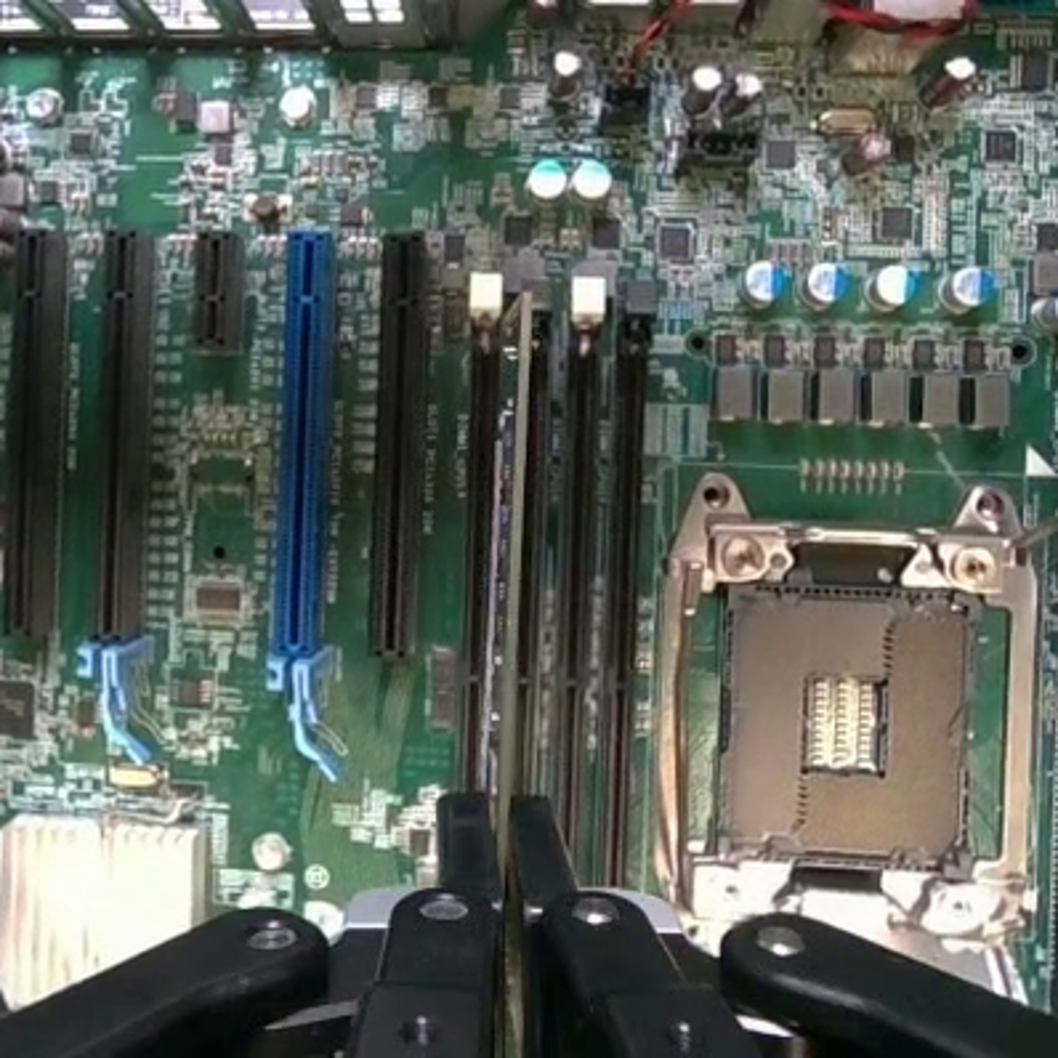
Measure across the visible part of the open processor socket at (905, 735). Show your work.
True size ≈ 6.5 cm
Edge pixels: (716, 731), (1032, 738)
Size in the image = sqrt((1032 - 716)^2 + (738 - 731)^2) = 316 px
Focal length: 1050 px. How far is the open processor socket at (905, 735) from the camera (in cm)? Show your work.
Depth = focal length * true size / size in the image = 1050 * 6.5 / 316 = 21.6 cm
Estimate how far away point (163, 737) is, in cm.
23.4
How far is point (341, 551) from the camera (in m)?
0.231
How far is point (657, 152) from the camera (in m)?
0.226
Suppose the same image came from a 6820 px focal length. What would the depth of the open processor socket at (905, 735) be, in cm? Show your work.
Depth = focal length * true size / size in the image = 6820 * 6.5 / 316 = 140.3 cm
